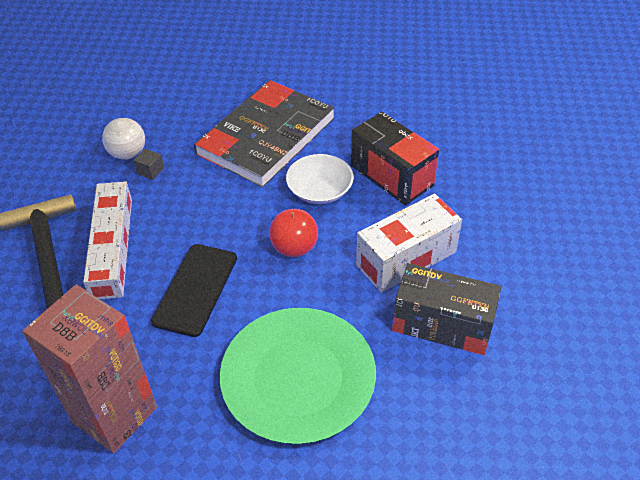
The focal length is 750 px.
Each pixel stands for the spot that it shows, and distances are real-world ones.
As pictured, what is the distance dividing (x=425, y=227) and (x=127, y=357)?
43.3 centimetres

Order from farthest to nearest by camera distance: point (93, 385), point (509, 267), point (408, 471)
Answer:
point (509, 267) > point (408, 471) > point (93, 385)

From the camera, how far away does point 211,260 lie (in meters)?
1.069

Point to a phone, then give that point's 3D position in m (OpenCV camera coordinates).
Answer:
(194, 290), at (-0.173, 0.070, 1.033)

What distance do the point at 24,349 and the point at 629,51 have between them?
3.822ft

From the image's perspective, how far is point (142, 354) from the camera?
3.201 feet

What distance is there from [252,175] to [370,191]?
0.187m

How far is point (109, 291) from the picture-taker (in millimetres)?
1025

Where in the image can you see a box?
[407,241]

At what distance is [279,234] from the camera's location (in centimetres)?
104.1

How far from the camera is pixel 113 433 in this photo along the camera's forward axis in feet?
2.832

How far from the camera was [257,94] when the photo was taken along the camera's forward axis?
129.4 cm

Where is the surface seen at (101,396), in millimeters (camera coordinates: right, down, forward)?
(-236, 169, 808)

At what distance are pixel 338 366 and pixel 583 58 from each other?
2.651 ft

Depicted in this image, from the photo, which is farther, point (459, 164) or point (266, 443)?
point (459, 164)

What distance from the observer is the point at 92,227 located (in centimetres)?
106.9

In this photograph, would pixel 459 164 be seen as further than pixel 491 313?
Yes

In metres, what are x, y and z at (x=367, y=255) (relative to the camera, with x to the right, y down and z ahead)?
(0.065, 0.021, 1.020)

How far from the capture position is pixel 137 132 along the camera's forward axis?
46.76 inches
